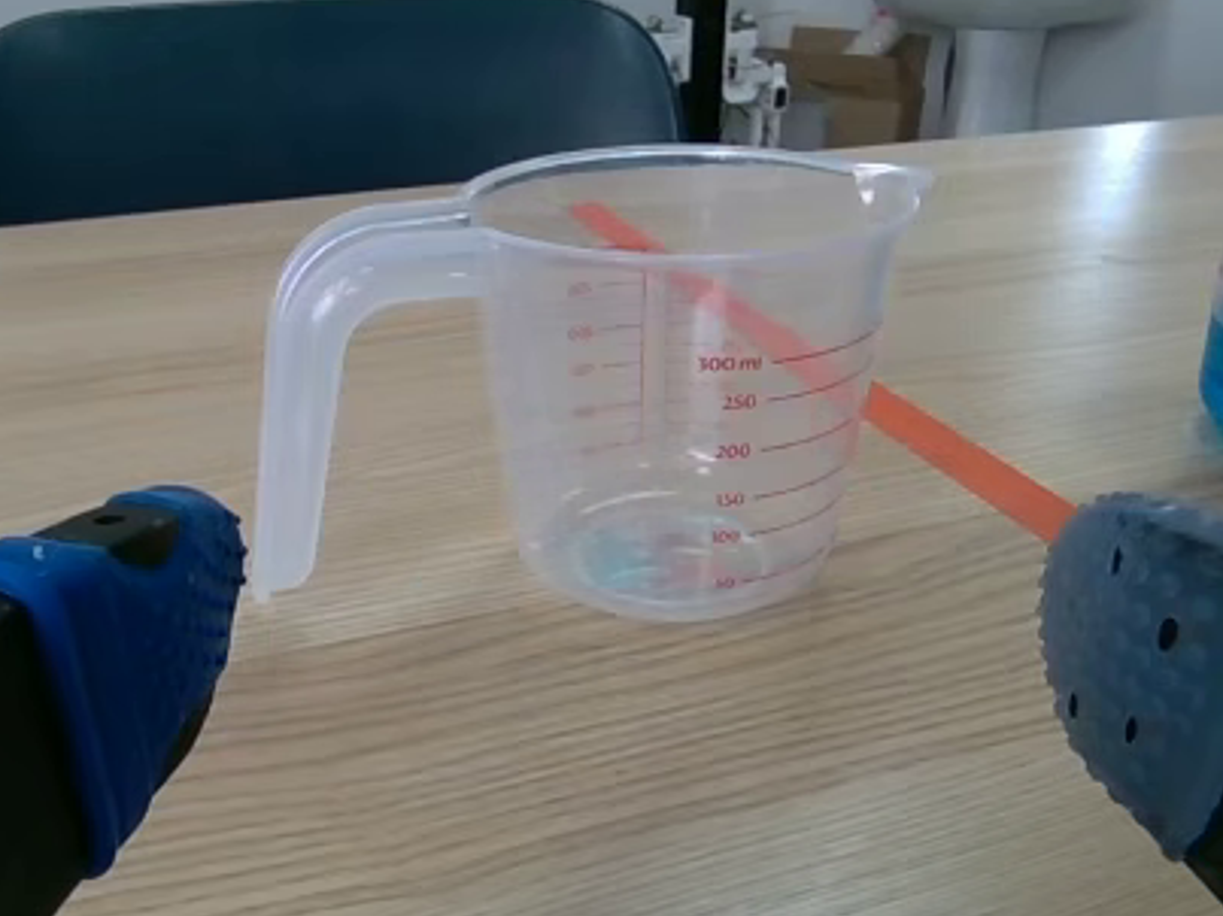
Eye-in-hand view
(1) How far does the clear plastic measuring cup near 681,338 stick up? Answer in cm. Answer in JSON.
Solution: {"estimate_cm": 8.7}
